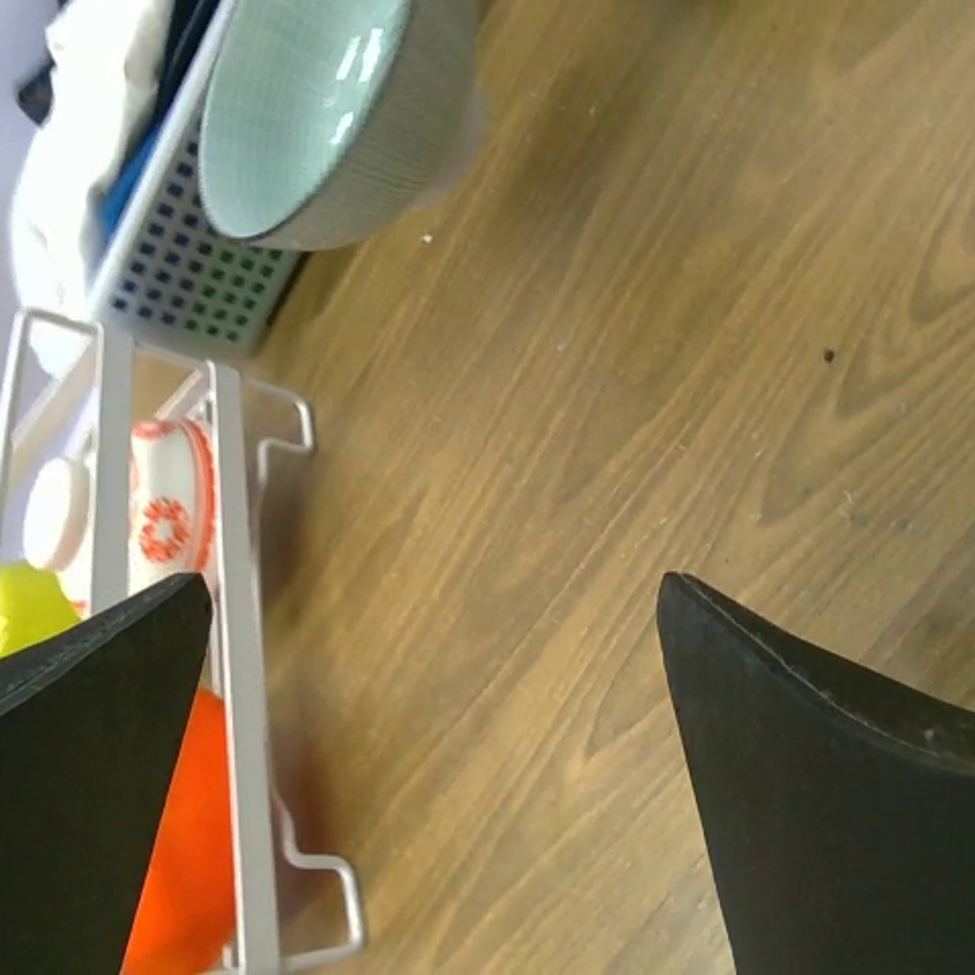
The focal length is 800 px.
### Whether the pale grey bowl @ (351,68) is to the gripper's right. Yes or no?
no

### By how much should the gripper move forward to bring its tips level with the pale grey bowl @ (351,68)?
21.1 cm from the fingertips.

